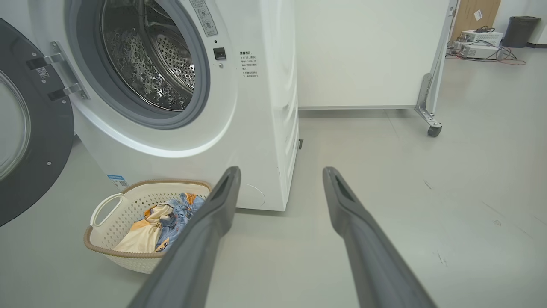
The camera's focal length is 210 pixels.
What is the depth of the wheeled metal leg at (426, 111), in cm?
96.8
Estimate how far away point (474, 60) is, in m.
1.768
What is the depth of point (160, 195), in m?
0.631
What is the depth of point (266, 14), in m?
0.354
